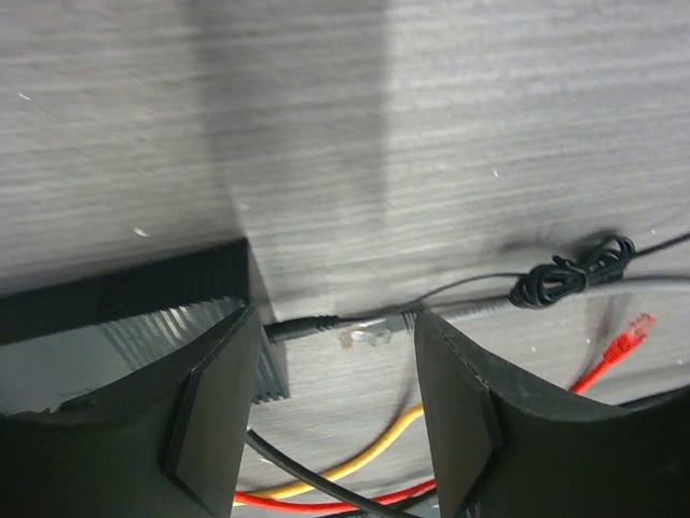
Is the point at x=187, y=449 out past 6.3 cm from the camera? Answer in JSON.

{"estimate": true}

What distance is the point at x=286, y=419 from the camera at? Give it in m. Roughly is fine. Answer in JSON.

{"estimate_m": 0.25}

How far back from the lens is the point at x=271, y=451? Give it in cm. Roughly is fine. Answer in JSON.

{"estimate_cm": 24}

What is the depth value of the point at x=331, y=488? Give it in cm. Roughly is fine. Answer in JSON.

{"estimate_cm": 26}

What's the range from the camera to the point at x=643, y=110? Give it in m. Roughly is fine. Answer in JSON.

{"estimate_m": 0.17}

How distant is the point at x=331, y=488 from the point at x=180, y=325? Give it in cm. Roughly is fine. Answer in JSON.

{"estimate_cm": 16}

